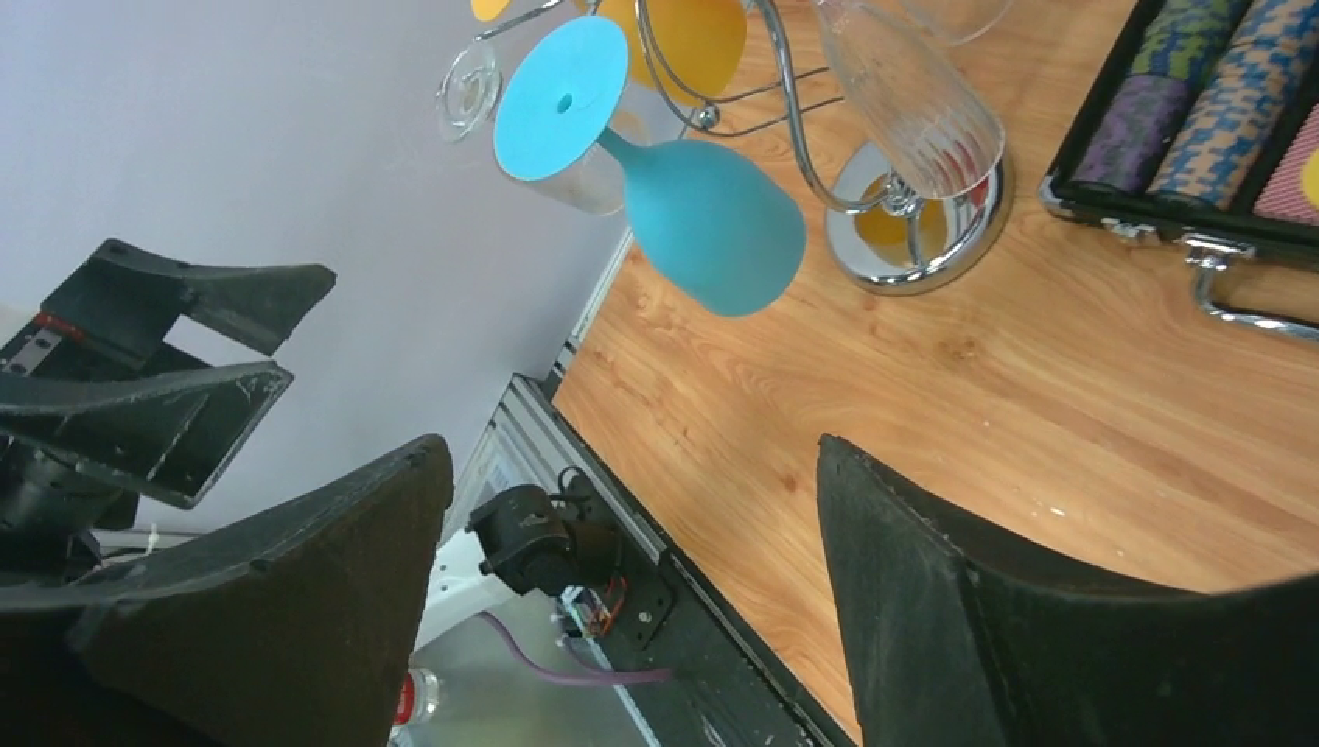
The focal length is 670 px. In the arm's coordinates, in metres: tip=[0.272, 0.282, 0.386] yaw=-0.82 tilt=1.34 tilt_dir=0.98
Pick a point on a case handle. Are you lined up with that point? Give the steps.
Case handle: pixel (1210, 256)
Where the gripper would land if lowered straight down: (1076, 561)
Error right in the picture ≈ 0.104 m
Error up in the picture ≈ 0.151 m
Picture right, in the arm's axes = (cos(yaw), sin(yaw)) = (cos(-0.82), sin(-0.82)) = (0.682, -0.731)
Picture up, in the arm's axes = (-sin(yaw), cos(yaw)) = (0.731, 0.682)
Move = error right × picture right + error up × picture up = 0.104 × (0.682, -0.731) + 0.151 × (0.731, 0.682) = (0.181, 0.027) m
New position = tip + move = (0.272, 0.282) + (0.181, 0.027) = (0.453, 0.309) m
Length of the move = √(0.181² + 0.027²) = 0.183 m
Lined up (within 0.02 m)? 0.183 ≥ 0.02, so no
